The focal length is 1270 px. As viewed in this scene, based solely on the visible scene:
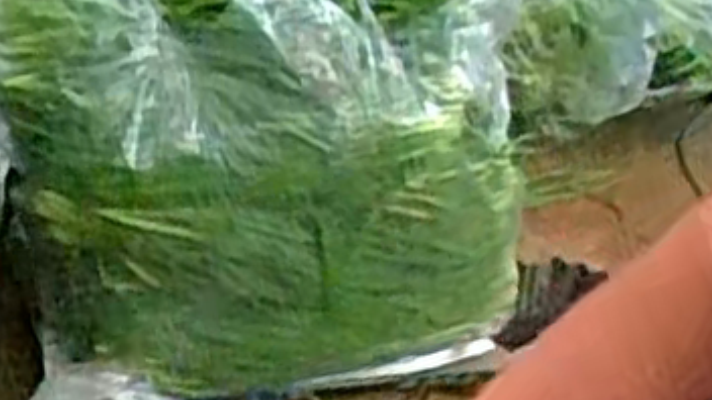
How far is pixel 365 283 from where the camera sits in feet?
4.39

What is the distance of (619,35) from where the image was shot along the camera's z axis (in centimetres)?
163.2

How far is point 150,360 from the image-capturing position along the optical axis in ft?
4.36

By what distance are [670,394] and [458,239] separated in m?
0.93

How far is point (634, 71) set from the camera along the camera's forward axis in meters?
1.66

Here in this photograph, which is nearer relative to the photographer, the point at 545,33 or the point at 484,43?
the point at 484,43

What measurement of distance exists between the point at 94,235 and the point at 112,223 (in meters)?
0.03

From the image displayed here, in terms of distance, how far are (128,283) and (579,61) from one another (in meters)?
0.66

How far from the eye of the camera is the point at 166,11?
1.25 meters

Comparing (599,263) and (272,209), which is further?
(599,263)

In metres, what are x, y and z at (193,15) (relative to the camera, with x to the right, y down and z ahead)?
(-0.163, -0.186, 1.258)

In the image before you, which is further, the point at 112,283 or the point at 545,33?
the point at 545,33

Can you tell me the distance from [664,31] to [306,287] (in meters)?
0.67

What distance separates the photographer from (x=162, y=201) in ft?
4.00

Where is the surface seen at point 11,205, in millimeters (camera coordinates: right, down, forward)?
(-376, 6, 1358)

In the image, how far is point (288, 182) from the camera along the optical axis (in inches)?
48.40

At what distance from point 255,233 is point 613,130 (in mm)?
695

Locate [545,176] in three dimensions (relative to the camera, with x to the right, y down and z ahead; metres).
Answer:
(0.250, -0.032, 1.719)

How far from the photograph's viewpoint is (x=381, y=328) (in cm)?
139.0

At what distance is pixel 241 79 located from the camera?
1.23 meters

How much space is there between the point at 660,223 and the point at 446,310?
45.2cm
